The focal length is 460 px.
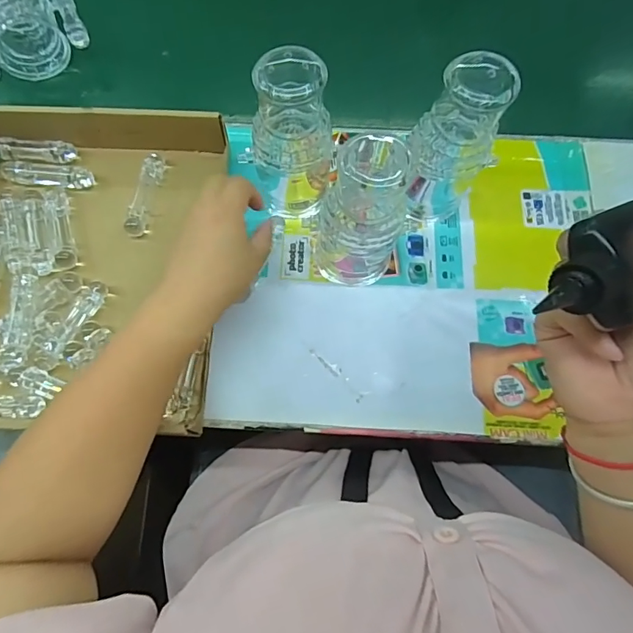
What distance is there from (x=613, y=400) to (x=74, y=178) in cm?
51.1

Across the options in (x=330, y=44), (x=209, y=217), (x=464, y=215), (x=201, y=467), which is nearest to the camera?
(x=209, y=217)

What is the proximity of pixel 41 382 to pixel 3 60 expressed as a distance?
0.393 meters

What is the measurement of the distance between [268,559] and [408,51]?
769mm

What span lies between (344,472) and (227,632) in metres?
0.252

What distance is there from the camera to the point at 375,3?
0.703 meters

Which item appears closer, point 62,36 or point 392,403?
point 392,403

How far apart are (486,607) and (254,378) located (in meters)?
0.263

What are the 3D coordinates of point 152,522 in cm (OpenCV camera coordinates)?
(-24.6, 30.7, 68.9)

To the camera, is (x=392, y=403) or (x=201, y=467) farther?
(x=201, y=467)

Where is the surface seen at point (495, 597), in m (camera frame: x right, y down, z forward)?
(0.091, 0.142, 0.243)

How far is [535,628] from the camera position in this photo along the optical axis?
227 millimetres

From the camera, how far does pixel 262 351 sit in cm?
44.9

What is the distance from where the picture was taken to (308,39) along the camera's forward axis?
766 millimetres

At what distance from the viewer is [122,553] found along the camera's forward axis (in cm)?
67.1

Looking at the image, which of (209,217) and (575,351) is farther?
(209,217)

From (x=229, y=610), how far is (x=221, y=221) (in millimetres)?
250

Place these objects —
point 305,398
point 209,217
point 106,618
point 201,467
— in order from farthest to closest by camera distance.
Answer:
point 201,467
point 305,398
point 209,217
point 106,618

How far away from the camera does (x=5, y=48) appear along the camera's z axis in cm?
51.0

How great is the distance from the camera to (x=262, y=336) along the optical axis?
1.484 feet

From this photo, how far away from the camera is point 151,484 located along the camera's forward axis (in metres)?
0.702

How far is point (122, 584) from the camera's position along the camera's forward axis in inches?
26.02

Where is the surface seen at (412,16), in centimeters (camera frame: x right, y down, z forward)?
(15.1, -47.3, 69.9)
